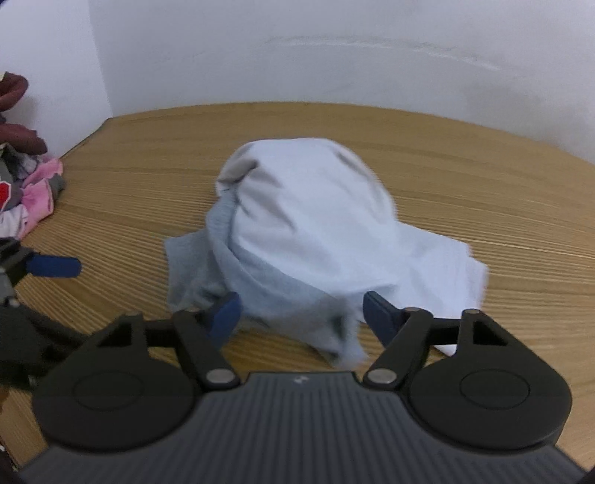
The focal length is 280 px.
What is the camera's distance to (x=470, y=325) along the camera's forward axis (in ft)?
0.263

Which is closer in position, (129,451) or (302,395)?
(129,451)

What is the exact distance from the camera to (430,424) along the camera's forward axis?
43 mm

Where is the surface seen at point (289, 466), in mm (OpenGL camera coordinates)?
(-2, -36, -36)

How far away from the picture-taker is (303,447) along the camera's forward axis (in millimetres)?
40

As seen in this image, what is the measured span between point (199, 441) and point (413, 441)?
3.9 cm

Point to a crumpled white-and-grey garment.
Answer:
[298,238]

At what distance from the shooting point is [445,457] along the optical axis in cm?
3.4

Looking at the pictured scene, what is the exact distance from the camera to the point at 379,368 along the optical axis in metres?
0.064

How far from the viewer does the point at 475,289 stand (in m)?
0.215

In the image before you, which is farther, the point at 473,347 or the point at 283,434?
the point at 473,347

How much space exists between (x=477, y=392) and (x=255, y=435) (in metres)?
0.050

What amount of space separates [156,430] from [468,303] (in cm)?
23.9

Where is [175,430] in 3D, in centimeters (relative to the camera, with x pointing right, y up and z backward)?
(-2.5, -3.5, -4.1)

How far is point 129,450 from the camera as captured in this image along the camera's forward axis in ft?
0.109

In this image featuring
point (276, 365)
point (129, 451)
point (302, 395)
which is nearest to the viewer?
point (129, 451)

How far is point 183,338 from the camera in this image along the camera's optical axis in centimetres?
7.7
